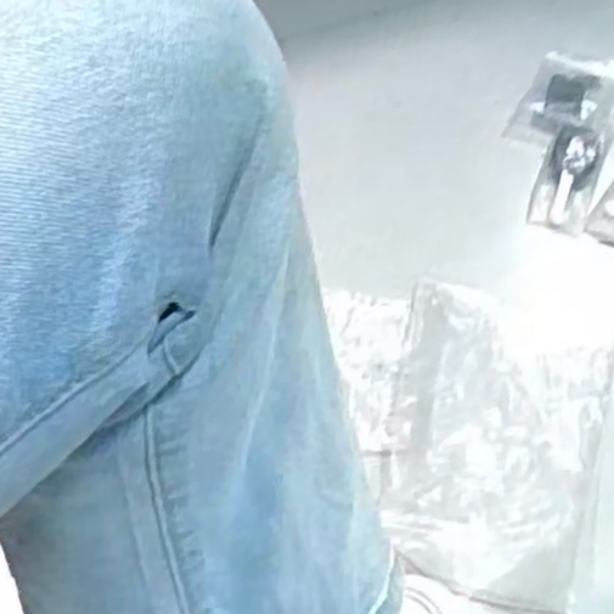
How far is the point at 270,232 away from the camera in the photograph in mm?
282

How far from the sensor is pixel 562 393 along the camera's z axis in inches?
26.20

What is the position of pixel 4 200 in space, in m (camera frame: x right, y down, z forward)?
(-0.070, -0.025, 0.225)

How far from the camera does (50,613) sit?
1.166 ft

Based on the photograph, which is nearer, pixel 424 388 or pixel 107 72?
pixel 107 72

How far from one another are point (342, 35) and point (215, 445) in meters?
0.624

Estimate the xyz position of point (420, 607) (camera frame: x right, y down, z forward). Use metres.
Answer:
(0.064, 0.169, 0.538)

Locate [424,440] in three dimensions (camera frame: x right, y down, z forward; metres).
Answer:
(0.078, 0.089, 0.639)

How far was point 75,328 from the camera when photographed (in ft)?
0.786

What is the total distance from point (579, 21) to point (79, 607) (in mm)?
695

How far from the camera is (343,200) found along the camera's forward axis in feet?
2.641

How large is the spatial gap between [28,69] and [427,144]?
0.621 m

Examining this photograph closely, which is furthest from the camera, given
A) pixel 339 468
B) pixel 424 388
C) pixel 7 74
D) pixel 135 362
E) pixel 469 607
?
pixel 424 388

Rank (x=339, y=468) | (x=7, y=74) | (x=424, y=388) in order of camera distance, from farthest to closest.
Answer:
(x=424, y=388)
(x=339, y=468)
(x=7, y=74)

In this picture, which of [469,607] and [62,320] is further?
[469,607]

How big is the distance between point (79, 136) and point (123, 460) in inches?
4.25

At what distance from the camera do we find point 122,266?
0.238 m

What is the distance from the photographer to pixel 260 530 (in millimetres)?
371

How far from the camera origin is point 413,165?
813 millimetres

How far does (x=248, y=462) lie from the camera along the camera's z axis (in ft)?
1.112

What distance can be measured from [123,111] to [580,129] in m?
0.606

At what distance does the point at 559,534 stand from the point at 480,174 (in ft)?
0.988

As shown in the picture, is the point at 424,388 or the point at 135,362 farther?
the point at 424,388
